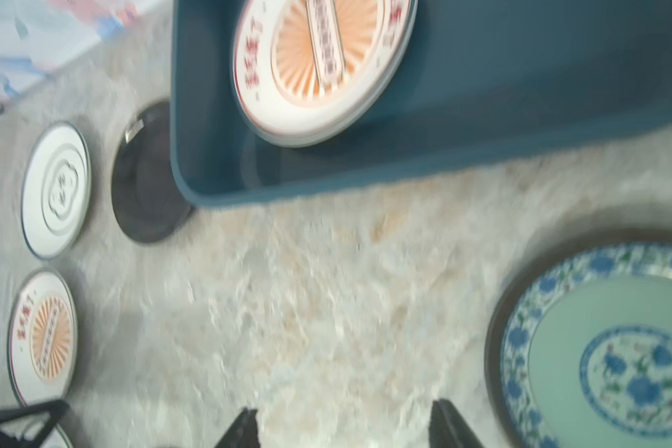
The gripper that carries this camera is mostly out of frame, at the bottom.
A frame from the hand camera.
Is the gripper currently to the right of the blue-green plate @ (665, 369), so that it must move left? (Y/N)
N

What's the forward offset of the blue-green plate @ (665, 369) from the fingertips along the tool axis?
roughly 2.9 inches

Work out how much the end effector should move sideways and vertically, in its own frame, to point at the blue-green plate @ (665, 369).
6.9 inches right, 2.1 inches down

